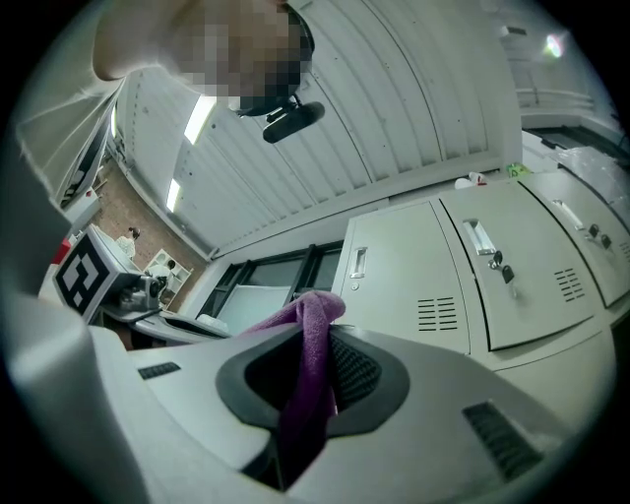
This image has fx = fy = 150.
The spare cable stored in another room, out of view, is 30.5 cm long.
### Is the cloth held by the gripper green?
No, the cloth held by the gripper is purple.

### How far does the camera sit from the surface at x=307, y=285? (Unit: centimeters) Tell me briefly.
161.6 cm, roughly.

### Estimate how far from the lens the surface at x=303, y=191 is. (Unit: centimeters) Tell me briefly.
The depth is 172.5 cm.

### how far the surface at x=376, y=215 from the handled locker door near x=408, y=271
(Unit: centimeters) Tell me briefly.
approx 25.9 cm

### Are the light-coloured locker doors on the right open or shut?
The locker doors are shut.

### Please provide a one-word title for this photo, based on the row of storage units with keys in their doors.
Lockers

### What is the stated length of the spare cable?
30.5 cm

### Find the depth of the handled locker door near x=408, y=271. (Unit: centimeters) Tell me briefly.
It's about 29.4 cm away.

